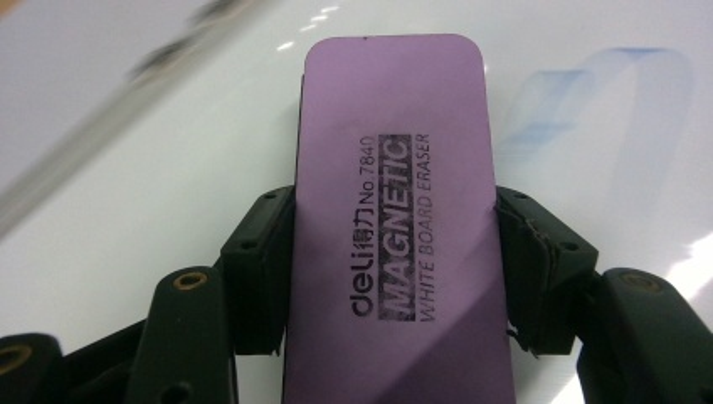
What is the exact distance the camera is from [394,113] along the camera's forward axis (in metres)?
0.090

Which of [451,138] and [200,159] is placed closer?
[451,138]

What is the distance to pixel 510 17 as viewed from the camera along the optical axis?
0.136 metres

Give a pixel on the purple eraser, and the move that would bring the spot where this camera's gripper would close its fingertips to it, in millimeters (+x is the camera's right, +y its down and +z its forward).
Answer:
[396,209], offset (-1, -6, -30)

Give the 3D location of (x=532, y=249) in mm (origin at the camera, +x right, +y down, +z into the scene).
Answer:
(34, 9, 70)

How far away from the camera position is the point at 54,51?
0.597 feet

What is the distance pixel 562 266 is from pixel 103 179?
6.31 inches

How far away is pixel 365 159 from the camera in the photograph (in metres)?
0.088

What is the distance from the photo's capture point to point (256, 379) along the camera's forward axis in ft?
0.364

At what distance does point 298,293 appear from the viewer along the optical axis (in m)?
0.080

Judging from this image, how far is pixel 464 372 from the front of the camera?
0.242 feet

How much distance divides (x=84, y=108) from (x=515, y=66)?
0.186 meters

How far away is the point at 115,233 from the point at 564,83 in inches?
6.77

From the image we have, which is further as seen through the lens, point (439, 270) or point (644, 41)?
point (644, 41)

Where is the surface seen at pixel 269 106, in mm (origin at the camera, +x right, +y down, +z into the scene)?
(-34, -37, 141)

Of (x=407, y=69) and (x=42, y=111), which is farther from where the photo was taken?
(x=42, y=111)

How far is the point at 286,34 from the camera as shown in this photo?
15.0 cm
